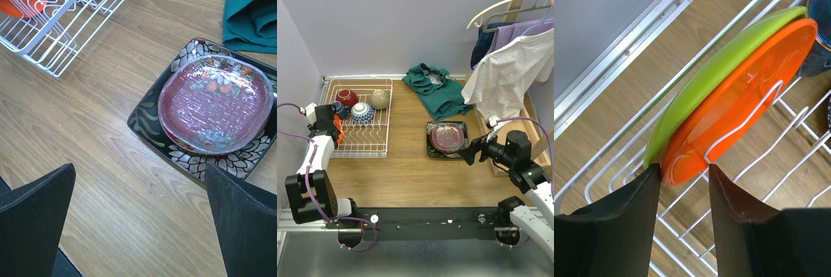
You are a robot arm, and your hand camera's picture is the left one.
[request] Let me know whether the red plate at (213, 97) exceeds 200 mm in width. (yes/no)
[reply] No.
